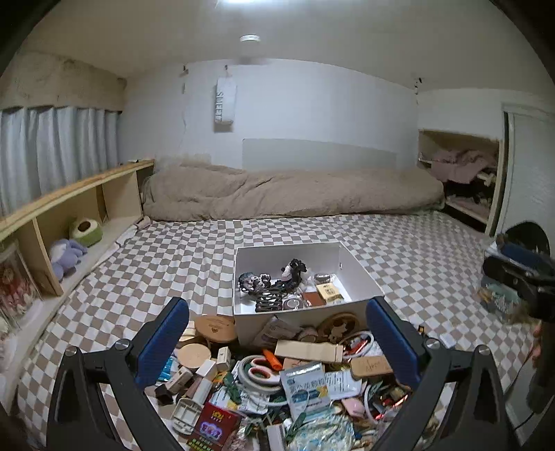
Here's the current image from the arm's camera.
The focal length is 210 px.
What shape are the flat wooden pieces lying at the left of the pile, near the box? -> Round, like discs
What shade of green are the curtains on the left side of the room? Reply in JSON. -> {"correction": "The curtains on the left are not green", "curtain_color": "pale grey-blue"}
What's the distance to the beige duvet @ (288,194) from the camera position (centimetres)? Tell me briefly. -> 112.3 cm.
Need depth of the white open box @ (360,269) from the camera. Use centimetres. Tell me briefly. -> I'd estimate 49.6 cm.
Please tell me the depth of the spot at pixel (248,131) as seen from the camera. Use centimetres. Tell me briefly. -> 120.8 cm.
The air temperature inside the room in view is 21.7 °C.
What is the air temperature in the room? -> 21.7 °C
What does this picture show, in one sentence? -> A gripper's two dark fingers reach towards a jumble of small objects and an open box on a checked surface, with a rolled-up cover, shelves and pale walls behind.
